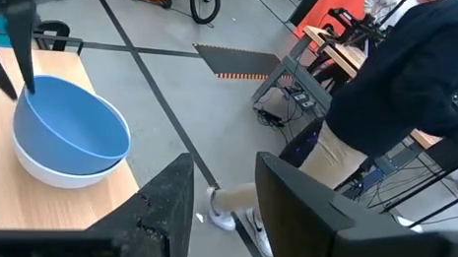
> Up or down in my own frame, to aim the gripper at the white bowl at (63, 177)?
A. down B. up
A. down
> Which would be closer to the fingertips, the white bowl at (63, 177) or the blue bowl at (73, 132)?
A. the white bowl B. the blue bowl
A. the white bowl
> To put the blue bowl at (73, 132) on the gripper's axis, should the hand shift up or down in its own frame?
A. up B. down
B. down
